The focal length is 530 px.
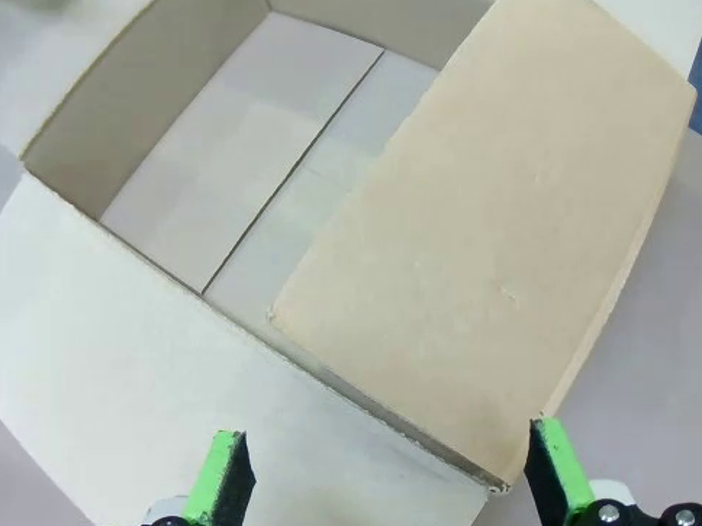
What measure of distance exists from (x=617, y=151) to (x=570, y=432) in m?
0.172

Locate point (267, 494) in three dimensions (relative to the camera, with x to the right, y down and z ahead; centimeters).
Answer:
(-3.8, 10.2, 21.5)

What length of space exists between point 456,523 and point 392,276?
108 mm

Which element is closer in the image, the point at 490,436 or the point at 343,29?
the point at 490,436

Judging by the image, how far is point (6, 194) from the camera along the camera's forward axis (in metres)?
0.430

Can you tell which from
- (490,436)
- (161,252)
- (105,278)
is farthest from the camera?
(161,252)

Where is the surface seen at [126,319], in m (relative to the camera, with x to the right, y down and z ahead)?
(-0.116, 0.028, 0.255)

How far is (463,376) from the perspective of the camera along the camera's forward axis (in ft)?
0.663

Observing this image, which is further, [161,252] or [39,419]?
[161,252]

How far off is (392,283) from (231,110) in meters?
0.269

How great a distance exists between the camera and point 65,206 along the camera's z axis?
0.288 metres

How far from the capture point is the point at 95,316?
0.851 feet

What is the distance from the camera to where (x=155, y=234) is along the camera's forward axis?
384mm

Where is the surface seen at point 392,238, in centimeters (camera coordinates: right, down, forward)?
(1.7, -1.0, 21.1)

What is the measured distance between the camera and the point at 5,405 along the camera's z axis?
256 millimetres

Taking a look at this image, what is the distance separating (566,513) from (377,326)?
0.112m

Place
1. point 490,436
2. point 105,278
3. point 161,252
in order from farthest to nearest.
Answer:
point 161,252 → point 105,278 → point 490,436

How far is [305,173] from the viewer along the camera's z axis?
0.379 metres

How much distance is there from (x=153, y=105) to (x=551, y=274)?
32.5 cm

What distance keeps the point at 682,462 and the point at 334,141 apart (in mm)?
332

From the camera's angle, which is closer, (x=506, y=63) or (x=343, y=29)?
(x=506, y=63)

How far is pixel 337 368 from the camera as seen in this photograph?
0.199 m

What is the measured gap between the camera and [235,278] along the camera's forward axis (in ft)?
1.181
